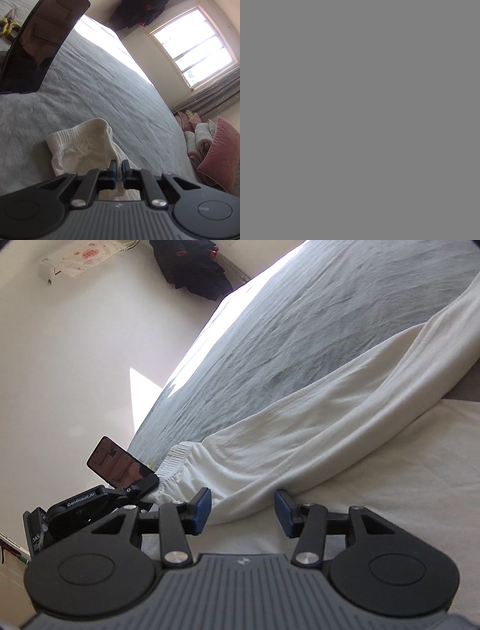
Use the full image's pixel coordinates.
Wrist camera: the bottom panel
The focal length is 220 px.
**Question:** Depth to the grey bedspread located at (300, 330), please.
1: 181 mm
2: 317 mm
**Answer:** 2

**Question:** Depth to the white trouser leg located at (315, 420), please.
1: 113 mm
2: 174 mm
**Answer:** 2

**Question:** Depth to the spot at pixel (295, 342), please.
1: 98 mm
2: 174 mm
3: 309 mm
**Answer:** 3

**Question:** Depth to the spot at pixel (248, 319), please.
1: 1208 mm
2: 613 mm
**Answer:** 2

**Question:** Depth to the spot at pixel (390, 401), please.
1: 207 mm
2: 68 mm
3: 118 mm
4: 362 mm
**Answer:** 3

